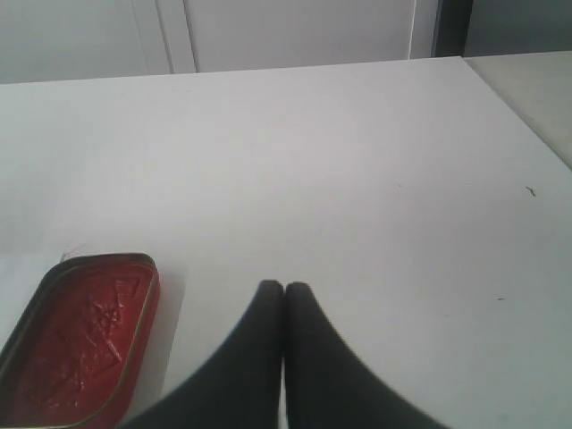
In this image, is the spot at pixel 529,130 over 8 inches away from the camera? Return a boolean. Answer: true
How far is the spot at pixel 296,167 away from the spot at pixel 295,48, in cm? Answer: roughly 37.6 centimetres
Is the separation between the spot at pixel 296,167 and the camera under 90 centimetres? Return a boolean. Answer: true
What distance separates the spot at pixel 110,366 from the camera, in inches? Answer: Its depth is about 9.6 inches.
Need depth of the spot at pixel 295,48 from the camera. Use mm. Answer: Looks like 736 millimetres.
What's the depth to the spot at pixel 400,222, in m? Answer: Roughly 0.357 metres.
